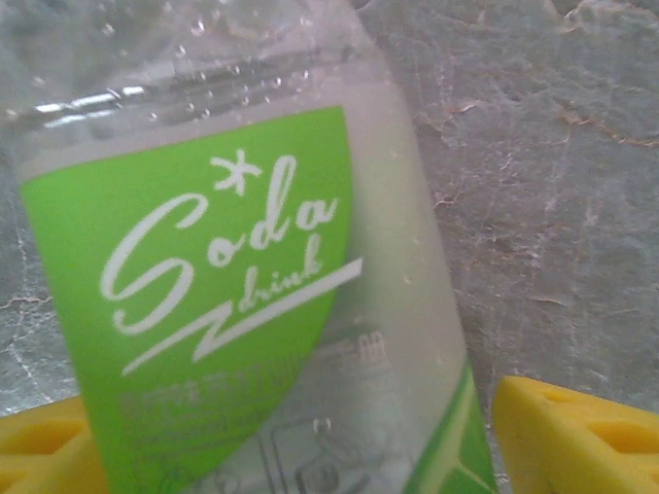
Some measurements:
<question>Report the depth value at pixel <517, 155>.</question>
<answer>11 cm.</answer>
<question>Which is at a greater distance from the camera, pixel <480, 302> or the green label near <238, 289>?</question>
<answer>Pixel <480, 302>.</answer>
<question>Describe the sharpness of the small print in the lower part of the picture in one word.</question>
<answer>Blurry</answer>
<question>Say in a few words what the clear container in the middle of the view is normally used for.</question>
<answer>Holding a drink</answer>
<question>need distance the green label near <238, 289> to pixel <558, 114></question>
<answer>10 cm.</answer>
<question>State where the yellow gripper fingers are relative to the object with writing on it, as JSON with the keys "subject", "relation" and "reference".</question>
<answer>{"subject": "yellow gripper fingers", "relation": "on either side of", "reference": "bottle"}</answer>
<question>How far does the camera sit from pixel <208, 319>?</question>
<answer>4 cm.</answer>
